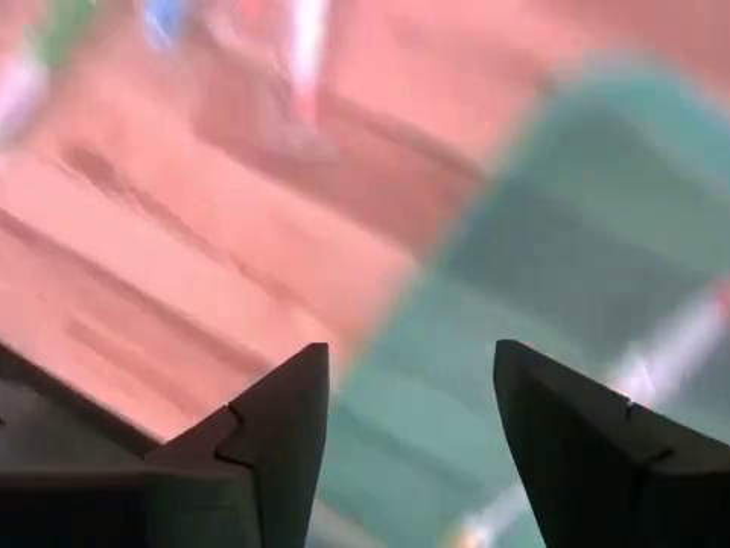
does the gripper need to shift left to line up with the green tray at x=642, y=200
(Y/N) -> N
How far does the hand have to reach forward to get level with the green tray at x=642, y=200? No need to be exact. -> 7cm
